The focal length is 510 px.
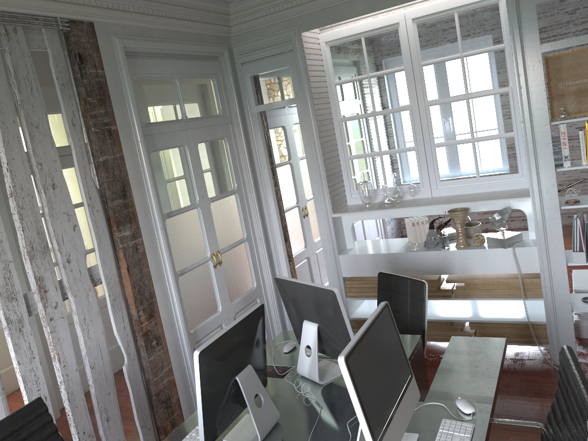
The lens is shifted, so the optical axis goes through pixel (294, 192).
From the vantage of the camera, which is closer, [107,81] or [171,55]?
[107,81]

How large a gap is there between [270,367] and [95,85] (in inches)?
74.5

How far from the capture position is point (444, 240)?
378 centimetres

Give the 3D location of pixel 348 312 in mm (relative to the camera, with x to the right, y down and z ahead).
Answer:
(454, 1009, 4253)

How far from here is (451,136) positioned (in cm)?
394

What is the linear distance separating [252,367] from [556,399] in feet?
3.86

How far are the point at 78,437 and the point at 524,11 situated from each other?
3616mm

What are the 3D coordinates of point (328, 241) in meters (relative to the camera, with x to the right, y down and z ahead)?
(0.29, 0.41, 4.18)

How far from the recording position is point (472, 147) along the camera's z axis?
12.7ft

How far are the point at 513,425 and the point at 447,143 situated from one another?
6.53 feet

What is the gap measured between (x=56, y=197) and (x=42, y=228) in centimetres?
18

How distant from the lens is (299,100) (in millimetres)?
4067

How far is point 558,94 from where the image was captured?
11.0 feet

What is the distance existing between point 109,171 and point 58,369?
1112 millimetres

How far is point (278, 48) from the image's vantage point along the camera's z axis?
4039 mm

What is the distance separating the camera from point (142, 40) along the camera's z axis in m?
3.31

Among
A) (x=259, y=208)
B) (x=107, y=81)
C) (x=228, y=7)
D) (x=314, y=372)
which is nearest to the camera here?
(x=314, y=372)

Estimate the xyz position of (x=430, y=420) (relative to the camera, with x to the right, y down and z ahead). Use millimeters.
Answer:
(539, 904, 2011)

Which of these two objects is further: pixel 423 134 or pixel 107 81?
pixel 423 134

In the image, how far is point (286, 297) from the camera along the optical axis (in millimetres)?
2620

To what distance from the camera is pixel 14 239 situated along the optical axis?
160 inches

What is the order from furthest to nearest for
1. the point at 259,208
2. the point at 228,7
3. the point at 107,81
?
1. the point at 259,208
2. the point at 228,7
3. the point at 107,81

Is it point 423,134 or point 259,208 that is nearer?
point 423,134
